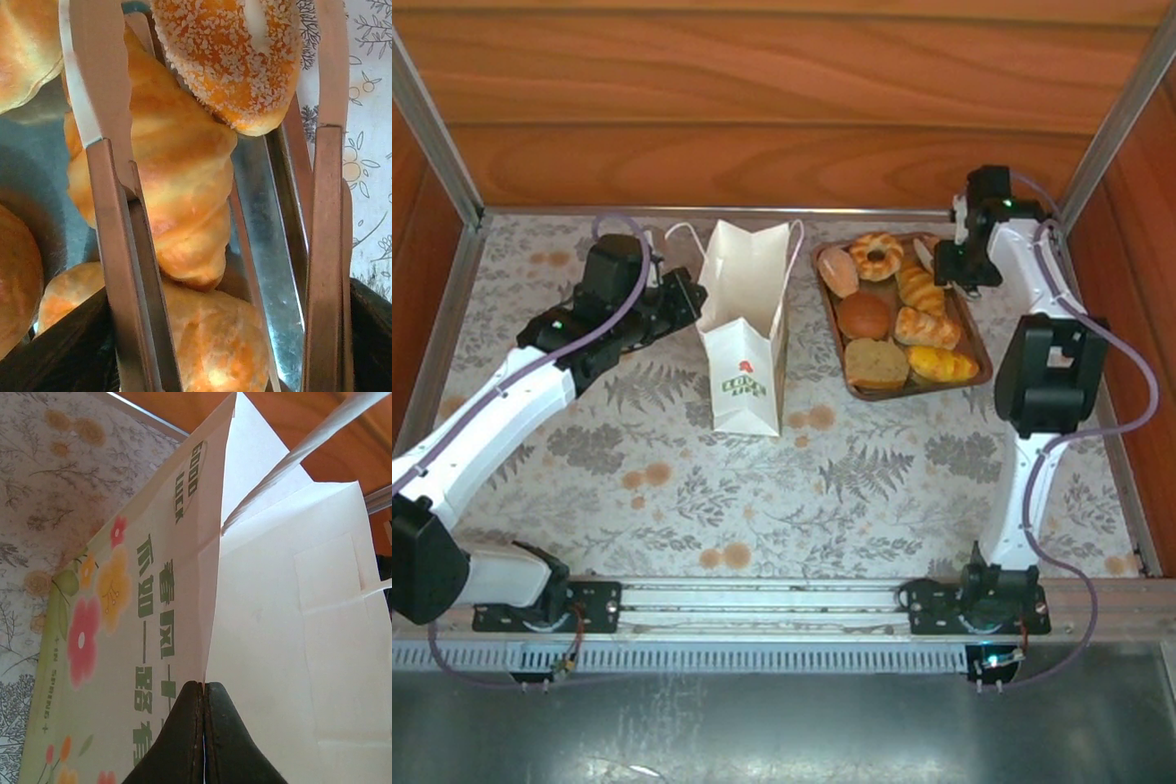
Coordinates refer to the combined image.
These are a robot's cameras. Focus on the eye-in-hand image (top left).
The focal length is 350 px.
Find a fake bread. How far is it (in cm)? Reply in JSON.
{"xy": [228, 38], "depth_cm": 13.8}
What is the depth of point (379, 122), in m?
0.193
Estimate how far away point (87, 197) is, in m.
0.153
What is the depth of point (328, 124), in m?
0.088
